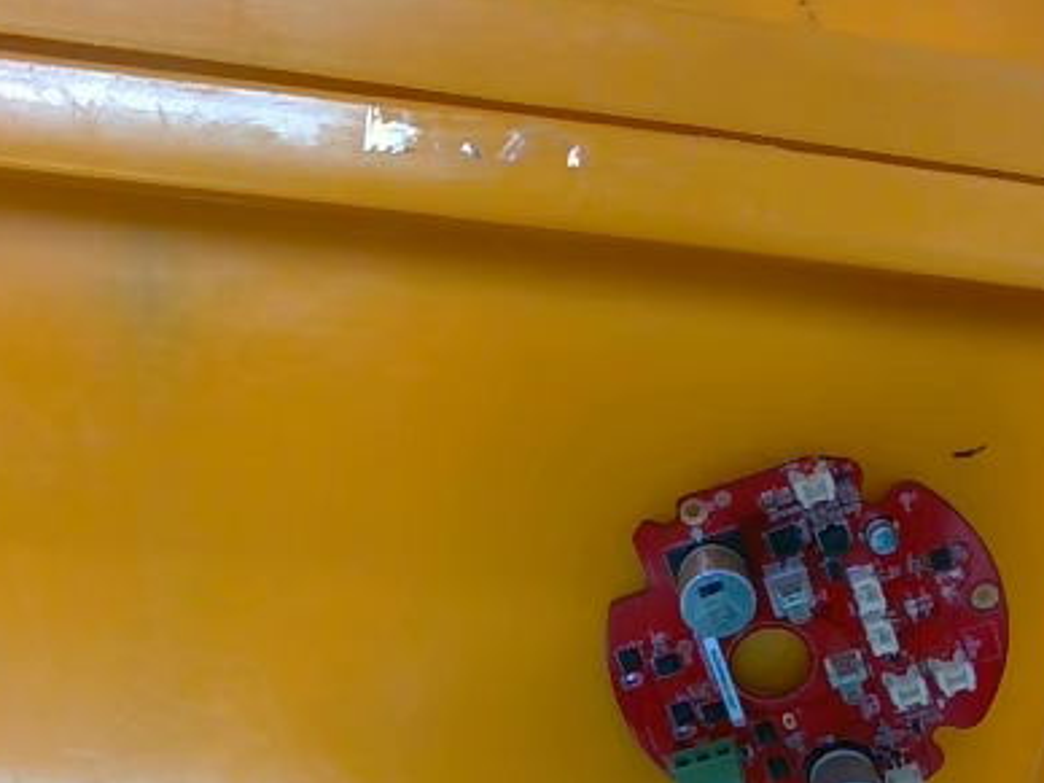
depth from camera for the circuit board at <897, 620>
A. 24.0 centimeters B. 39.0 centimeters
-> A
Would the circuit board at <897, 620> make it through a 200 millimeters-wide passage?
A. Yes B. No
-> A
